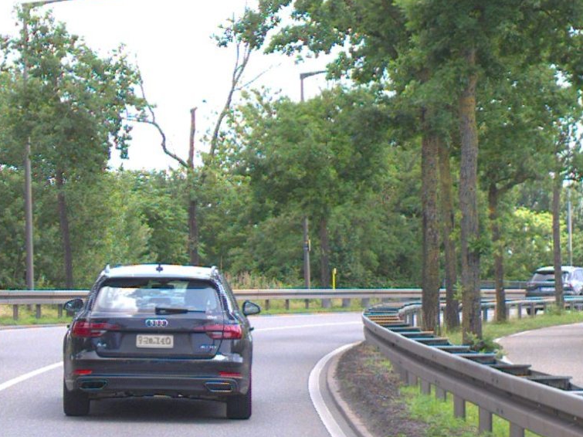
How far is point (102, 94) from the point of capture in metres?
64.4

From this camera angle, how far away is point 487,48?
29.2m

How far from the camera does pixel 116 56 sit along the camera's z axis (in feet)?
218

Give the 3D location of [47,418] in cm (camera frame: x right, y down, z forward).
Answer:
(-231, 188, 2501)

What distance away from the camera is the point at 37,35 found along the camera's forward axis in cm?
6612

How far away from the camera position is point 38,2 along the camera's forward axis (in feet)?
217

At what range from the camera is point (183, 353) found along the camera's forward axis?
2344cm

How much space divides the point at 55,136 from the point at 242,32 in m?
28.4

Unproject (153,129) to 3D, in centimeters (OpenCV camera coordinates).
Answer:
(-354, -227, 6787)

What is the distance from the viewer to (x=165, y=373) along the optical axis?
919 inches

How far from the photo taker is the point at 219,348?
23579mm

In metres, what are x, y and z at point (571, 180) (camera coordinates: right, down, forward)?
(6.52, -0.87, 62.14)

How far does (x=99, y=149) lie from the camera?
216 feet

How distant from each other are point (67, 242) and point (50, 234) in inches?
29.1
